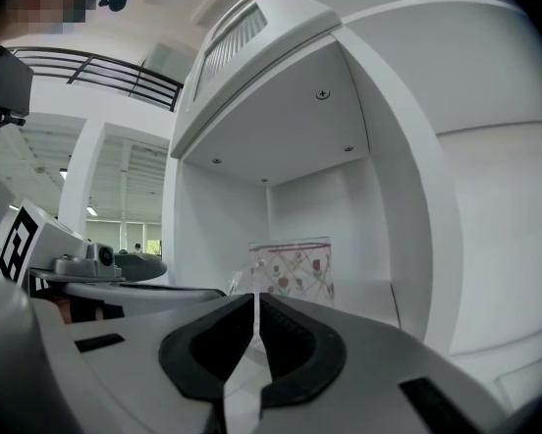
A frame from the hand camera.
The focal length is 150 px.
- What distance separates the point at [129, 137] from the camera? Answer in centimetres. Just the number.
= 119.1
- closer one? the point at [131, 236] / the point at [314, 156]
= point at [314, 156]
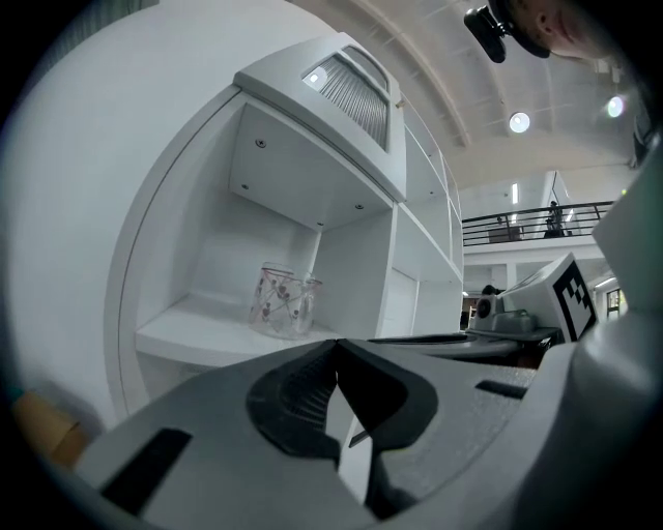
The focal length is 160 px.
- What distance separates the point at [234, 155] from the camera? Answer in centimetres. Just the number.
= 18.5
- closer one? the point at [471, 237] / the point at [326, 201]
= point at [326, 201]
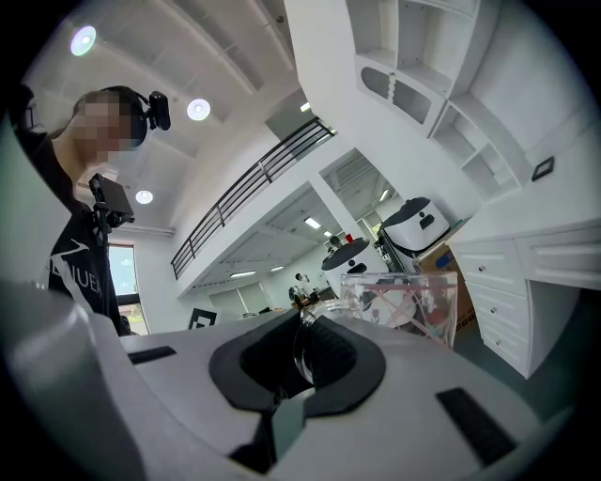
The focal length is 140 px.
- What distance separates the point at [215, 287] from the camera? Answer in centimetres. Just the number.
= 507.9
- closer one? the point at [266, 190] / the point at [188, 165]
= point at [266, 190]
